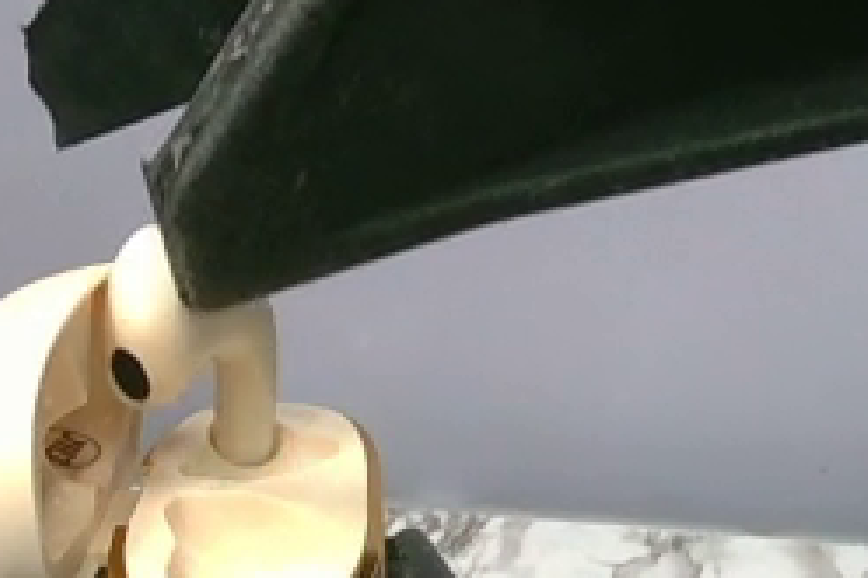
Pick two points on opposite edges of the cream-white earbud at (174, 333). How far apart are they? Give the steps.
Physical size ≈ 1.8 cm
Opposite edges: (110, 295), (275, 395)
Apparent size = √((275 − 110)² + (395 − 295)²) = 193 px
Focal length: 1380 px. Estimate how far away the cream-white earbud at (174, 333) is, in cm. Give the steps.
Distance = focal length × physical size / apparent size = 1380 × 1.8 / 193 = 12.9 cm
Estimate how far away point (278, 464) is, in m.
0.130
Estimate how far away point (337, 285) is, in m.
0.796
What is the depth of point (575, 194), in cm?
12.5
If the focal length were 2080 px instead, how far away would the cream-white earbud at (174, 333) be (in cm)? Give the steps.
Distance = focal length × physical size / apparent size = 2080 × 1.8 / 193 = 19.4 cm
